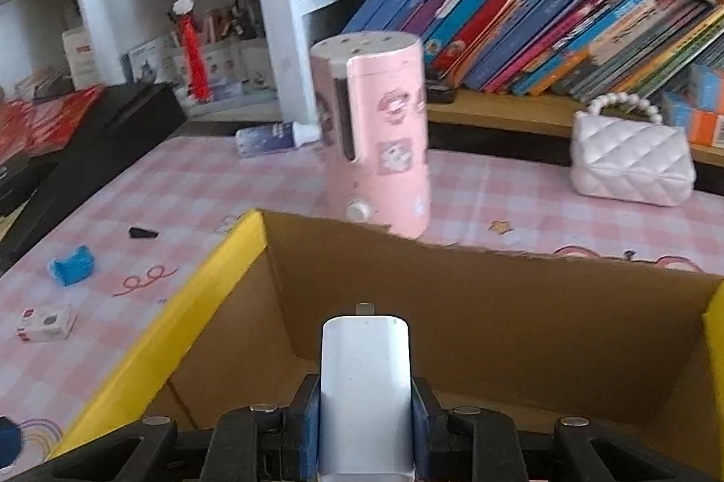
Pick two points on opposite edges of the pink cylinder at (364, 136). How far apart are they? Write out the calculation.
Actual size ~ 7.9 cm
Edges: (321, 139), (427, 133)
Size in the image = sqrt((427 - 321)**2 + (139 - 133)**2) = 106 px
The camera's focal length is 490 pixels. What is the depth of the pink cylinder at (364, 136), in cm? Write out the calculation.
Depth = focal length * actual size / size in the image = 490 * 7.9 / 106 = 36.5 cm
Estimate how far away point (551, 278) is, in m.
0.208
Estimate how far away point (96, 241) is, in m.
0.463
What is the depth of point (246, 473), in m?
0.071
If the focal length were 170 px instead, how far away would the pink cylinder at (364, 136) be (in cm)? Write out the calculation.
Depth = focal length * actual size / size in the image = 170 * 7.9 / 106 = 12.7 cm
